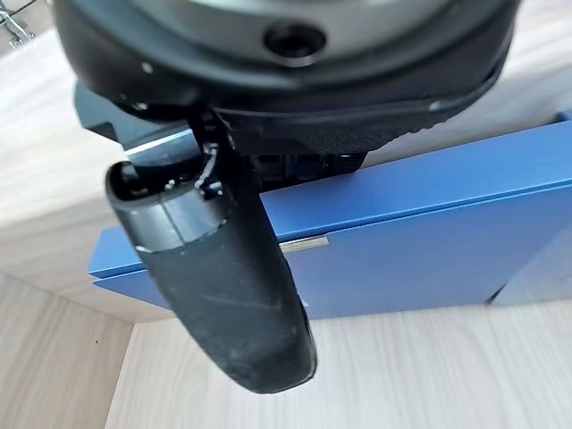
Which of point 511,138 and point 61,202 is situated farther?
point 61,202

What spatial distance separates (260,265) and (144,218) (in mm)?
26

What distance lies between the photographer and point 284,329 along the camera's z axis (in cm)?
6.9

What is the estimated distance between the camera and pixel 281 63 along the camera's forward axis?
4.4 centimetres

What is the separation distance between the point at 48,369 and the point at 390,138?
17.20 inches

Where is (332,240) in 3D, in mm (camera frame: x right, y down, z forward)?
(23, 9, 134)

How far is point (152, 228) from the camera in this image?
5.3cm

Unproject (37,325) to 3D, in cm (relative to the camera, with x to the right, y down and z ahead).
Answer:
(-28.8, 12.0, 31.6)

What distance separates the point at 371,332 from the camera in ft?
0.97

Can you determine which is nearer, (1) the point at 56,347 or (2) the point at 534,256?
(2) the point at 534,256

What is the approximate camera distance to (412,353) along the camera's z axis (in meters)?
0.27

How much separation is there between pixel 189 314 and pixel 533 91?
16.7 cm

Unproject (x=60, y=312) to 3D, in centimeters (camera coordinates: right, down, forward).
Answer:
(-28.4, 11.3, 34.4)

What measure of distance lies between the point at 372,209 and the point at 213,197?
0.287 ft

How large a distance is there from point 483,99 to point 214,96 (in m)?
0.13

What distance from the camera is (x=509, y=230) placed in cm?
13.1

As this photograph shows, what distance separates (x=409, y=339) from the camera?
0.920 feet

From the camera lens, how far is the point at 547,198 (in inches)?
4.18

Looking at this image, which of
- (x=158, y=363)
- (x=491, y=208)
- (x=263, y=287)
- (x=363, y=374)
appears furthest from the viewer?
(x=158, y=363)

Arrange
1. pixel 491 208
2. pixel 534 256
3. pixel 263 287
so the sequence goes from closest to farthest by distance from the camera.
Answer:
pixel 263 287 → pixel 491 208 → pixel 534 256

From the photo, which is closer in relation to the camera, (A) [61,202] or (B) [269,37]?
(B) [269,37]

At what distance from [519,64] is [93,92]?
154 millimetres

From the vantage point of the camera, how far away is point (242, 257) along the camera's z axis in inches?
2.37
